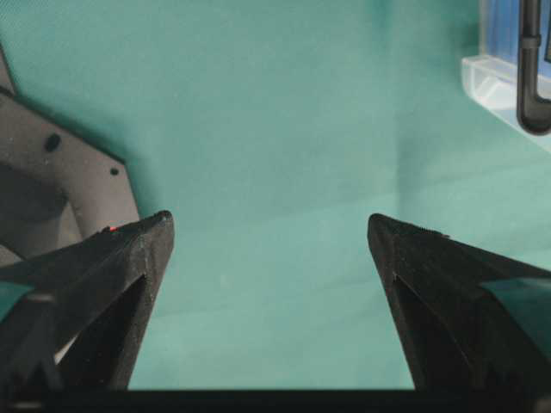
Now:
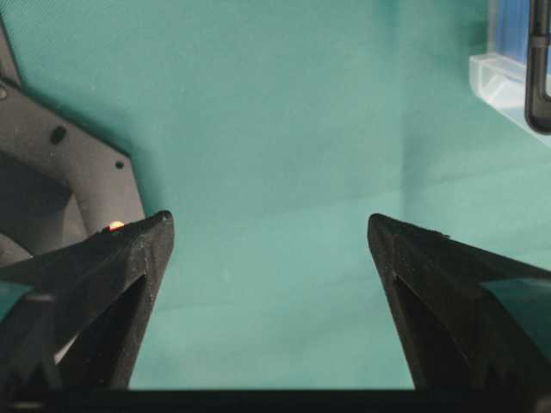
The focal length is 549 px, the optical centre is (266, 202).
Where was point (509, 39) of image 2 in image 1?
[500, 40]
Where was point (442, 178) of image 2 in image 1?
[437, 180]
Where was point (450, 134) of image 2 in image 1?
[444, 136]
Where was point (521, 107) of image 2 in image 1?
[513, 108]
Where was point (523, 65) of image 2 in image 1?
[515, 66]
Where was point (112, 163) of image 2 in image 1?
[107, 170]
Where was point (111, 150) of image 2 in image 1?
[105, 156]
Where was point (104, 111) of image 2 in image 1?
[98, 118]
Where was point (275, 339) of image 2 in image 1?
[274, 343]
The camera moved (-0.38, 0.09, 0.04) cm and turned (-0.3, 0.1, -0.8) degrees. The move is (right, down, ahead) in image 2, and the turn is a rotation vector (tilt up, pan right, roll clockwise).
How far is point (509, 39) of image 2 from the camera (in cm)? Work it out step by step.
In image 1: (500, 40)
Lens distortion: small
Corrected for the turn = (500, 40) rotated by (0.3, -0.1, 0.8) degrees = (501, 40)
Shift in x = 501 - 509 = -8 px, too small to triangulate
Depth by eye ≈ 33.6 cm
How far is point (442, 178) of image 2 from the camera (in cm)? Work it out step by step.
In image 1: (437, 180)
Lens distortion: small
Corrected for the turn = (437, 180) rotated by (0.3, -0.1, 0.8) degrees = (436, 180)
Shift in x = 436 - 442 = -6 px, too small to triangulate
Depth by eye ≈ 40.0 cm
